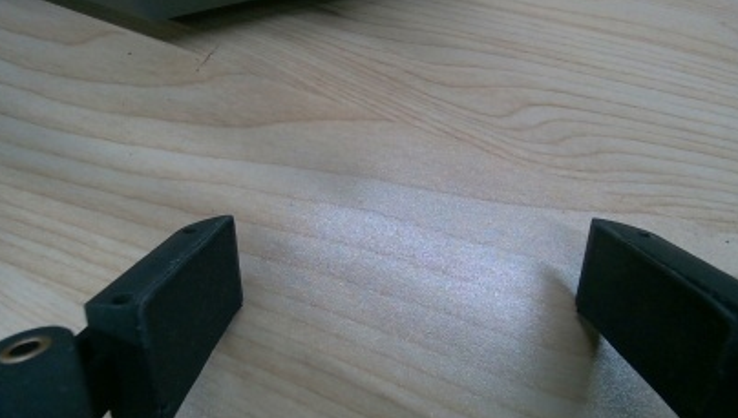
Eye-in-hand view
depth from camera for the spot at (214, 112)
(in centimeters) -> The z-distance from the camera to the spot at (214, 112) is 12.2 centimeters.
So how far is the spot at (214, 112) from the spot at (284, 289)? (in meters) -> The distance separating the spot at (214, 112) and the spot at (284, 289) is roughly 0.062 meters.
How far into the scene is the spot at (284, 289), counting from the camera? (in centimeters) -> The camera is separated from the spot at (284, 289) by 9.7 centimeters.
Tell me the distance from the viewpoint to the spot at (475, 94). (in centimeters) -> The spot at (475, 94) lies at roughly 12.8 centimeters from the camera.
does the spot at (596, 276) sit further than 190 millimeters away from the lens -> No
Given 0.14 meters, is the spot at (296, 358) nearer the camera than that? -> Yes
